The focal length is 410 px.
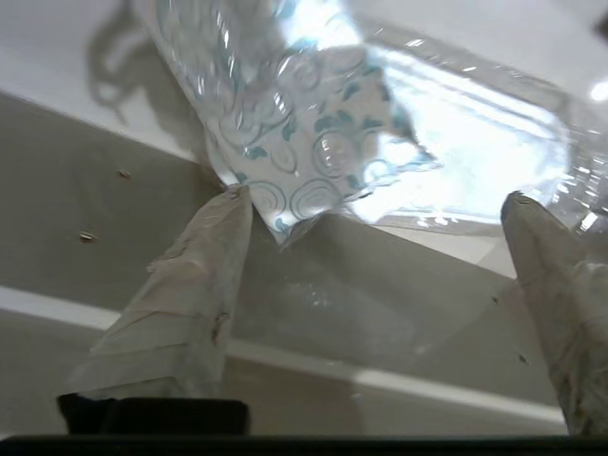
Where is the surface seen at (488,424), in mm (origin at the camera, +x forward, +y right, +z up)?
(266, 128, -136)

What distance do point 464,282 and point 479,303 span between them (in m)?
0.022

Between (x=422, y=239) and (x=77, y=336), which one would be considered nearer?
(x=77, y=336)

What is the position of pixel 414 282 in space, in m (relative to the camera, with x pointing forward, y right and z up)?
(0.332, 0.093, -0.046)

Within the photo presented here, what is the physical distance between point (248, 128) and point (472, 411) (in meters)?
0.239

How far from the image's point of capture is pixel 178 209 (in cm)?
28.6

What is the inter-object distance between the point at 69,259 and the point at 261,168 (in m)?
0.119

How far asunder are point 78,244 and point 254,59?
5.72 inches

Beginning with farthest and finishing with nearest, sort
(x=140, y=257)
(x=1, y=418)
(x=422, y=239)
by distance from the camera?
1. (x=422, y=239)
2. (x=140, y=257)
3. (x=1, y=418)

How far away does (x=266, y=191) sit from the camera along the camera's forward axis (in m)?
0.228

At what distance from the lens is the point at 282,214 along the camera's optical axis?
23.3 centimetres

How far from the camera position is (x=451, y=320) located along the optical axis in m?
0.321

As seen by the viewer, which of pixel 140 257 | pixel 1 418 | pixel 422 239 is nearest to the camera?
pixel 1 418

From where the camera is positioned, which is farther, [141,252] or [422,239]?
[422,239]

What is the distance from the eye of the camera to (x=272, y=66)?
205 mm

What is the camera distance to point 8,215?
0.786 feet

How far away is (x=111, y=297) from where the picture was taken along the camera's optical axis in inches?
9.18

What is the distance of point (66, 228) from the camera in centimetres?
24.8

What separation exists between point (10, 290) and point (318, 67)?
190 mm

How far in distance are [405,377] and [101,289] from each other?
197mm

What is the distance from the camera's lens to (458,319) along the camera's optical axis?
1.065 ft

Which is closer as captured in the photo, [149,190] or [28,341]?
[28,341]

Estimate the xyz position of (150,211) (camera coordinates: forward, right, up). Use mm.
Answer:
(276, -99, 10)
